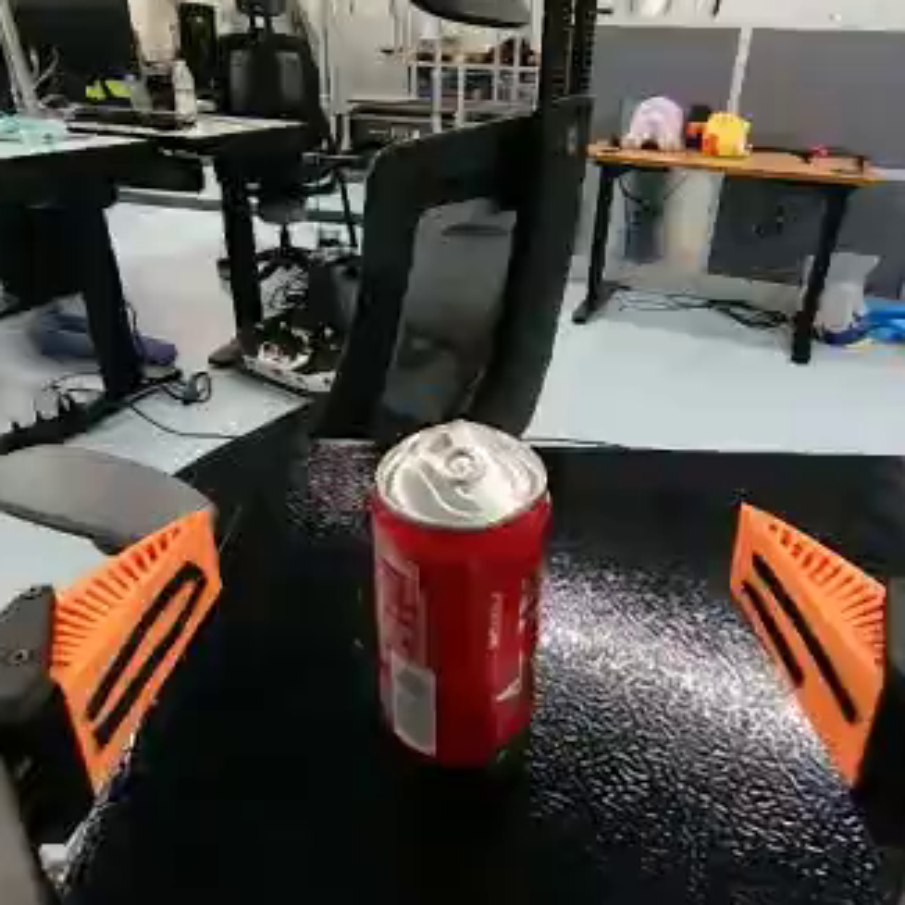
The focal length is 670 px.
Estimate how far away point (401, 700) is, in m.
0.219
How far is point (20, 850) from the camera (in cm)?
9.3
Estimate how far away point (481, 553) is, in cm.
18.7
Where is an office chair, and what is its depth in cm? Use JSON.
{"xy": [456, 290], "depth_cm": 52.3}
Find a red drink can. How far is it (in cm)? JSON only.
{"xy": [462, 598], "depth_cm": 19.2}
